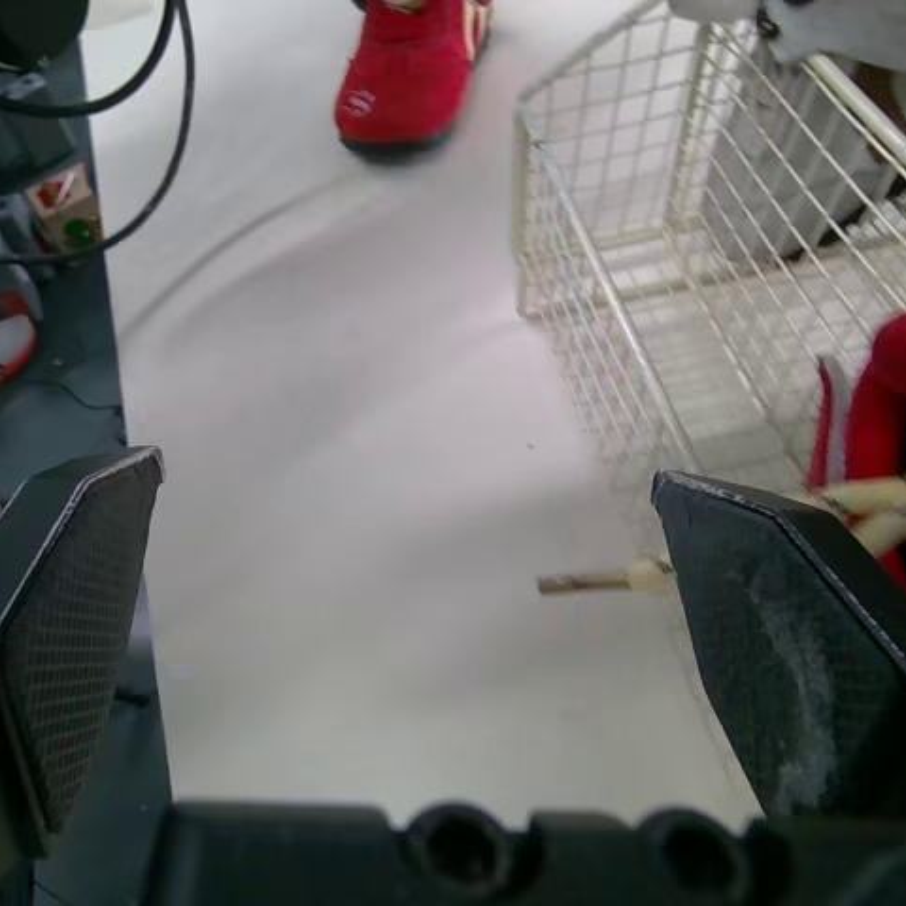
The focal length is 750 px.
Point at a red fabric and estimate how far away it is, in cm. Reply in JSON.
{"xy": [408, 74], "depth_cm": 39.2}
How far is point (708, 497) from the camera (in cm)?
9.0
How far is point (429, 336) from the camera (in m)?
0.331
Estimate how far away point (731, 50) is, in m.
0.250
